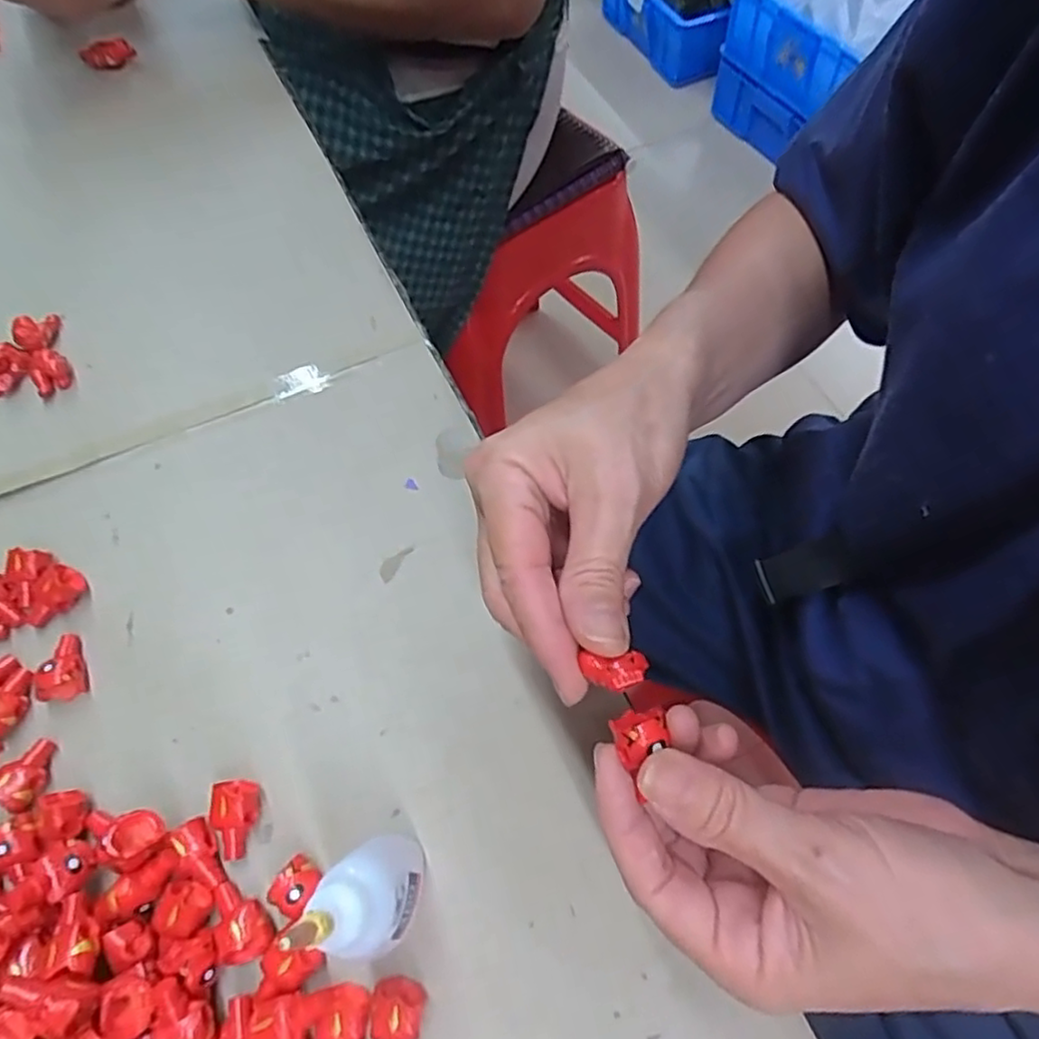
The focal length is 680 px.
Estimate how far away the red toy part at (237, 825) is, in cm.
24.4
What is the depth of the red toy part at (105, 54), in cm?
46.7
